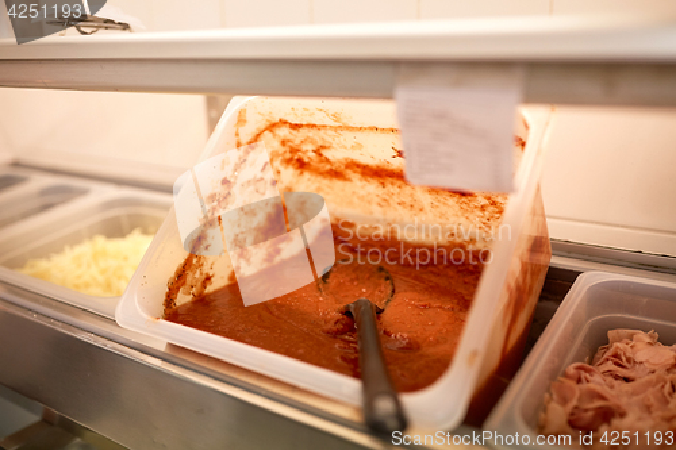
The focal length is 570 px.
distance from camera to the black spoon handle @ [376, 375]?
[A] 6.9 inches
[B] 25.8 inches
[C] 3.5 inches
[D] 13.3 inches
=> D
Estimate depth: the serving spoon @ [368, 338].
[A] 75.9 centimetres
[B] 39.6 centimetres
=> B
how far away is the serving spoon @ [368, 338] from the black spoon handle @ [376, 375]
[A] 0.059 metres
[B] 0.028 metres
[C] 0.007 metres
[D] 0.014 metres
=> A
